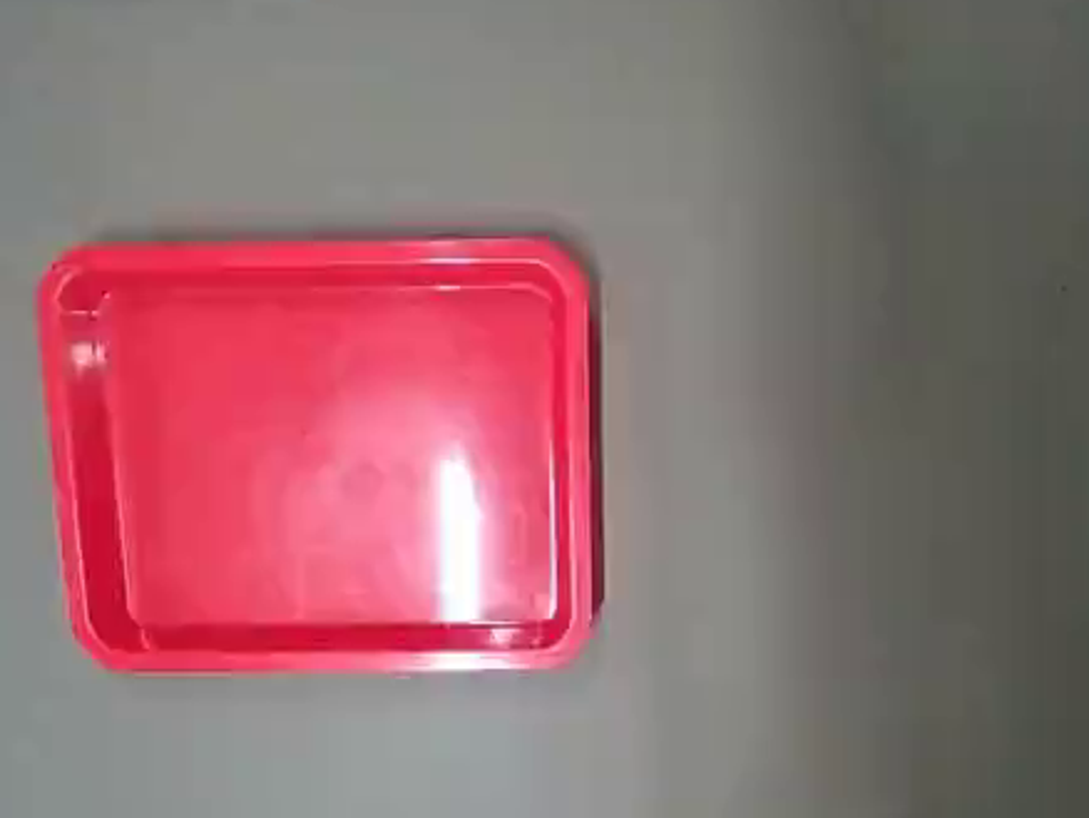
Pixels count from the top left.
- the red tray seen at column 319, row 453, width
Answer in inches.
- Approx. 13.5 inches
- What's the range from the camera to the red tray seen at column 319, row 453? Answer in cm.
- Approx. 61.9 centimetres
